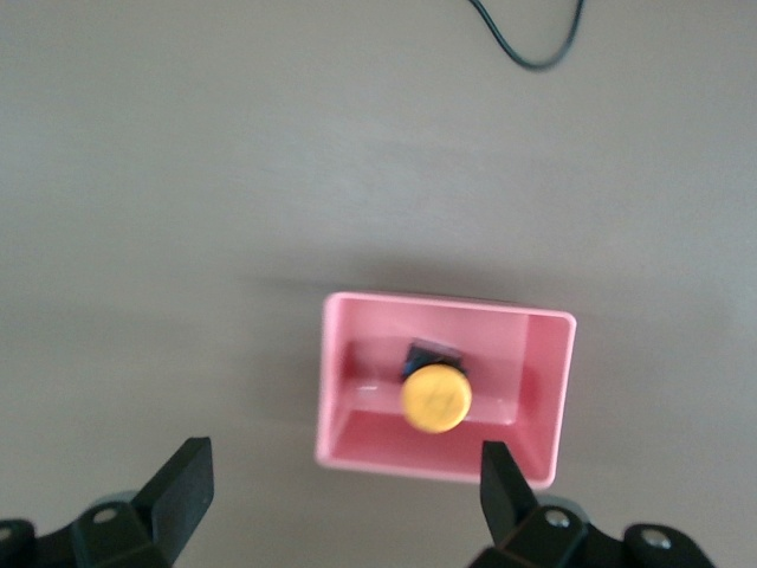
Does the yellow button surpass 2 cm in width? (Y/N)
Y
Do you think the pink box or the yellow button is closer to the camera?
The yellow button
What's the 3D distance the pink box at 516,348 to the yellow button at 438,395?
Approximately 10.3 cm
